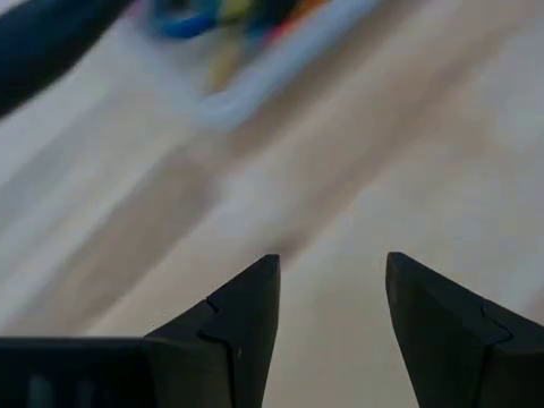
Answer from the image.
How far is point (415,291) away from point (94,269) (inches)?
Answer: 6.1
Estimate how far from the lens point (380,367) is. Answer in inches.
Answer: 6.0
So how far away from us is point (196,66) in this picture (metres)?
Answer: 0.191
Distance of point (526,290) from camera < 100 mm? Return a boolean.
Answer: False
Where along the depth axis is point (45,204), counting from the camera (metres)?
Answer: 0.191
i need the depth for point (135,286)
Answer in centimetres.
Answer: 17.6
